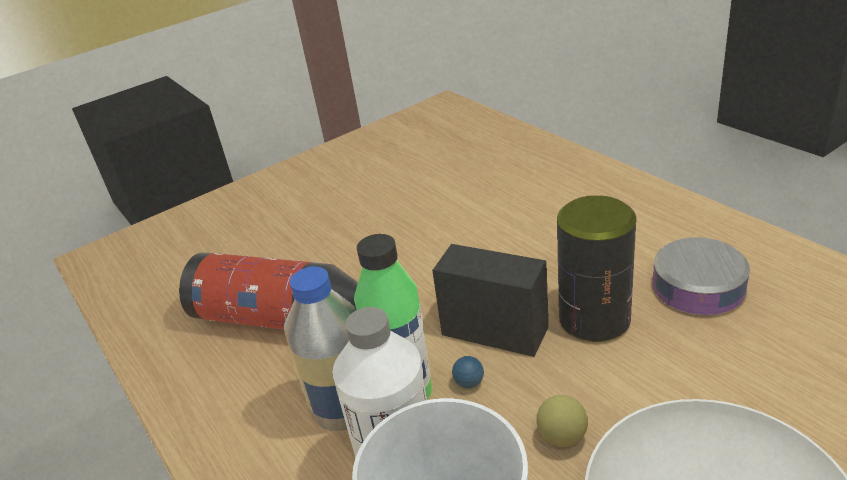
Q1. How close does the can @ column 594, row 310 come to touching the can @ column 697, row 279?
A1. 0.034m

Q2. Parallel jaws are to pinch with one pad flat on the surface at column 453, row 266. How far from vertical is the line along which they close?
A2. 0°

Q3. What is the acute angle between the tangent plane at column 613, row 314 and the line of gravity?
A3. 0°

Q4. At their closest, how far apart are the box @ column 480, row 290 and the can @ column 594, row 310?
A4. 0.011m

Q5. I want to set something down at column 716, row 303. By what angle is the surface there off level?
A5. 90°

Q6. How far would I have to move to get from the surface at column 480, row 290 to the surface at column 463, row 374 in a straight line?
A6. 0.075m

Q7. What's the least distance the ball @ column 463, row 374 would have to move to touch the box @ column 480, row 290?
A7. 0.034m

